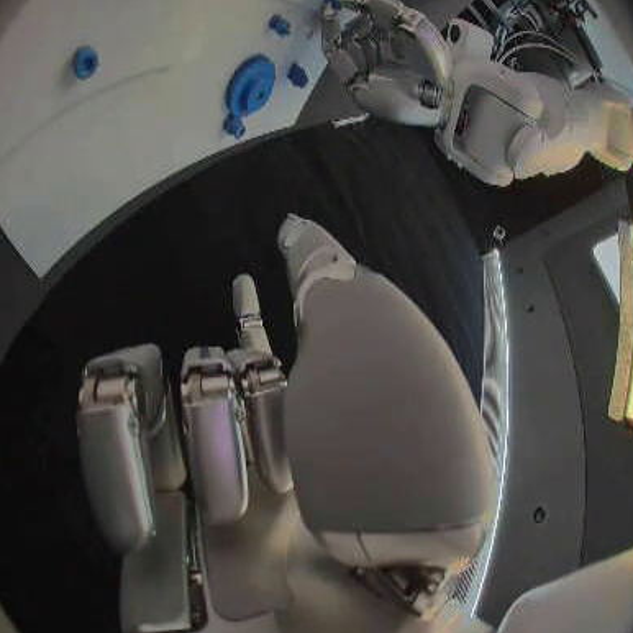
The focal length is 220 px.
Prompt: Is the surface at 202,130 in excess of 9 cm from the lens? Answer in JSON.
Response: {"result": true}

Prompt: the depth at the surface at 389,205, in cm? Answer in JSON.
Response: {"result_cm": 117.8}

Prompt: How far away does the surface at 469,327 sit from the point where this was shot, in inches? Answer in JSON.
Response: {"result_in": 60.5}

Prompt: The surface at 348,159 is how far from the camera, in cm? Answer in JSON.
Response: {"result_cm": 104.0}

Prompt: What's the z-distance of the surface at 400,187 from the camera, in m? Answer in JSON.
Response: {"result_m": 1.350}

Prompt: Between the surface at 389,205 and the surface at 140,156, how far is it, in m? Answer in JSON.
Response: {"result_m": 1.253}

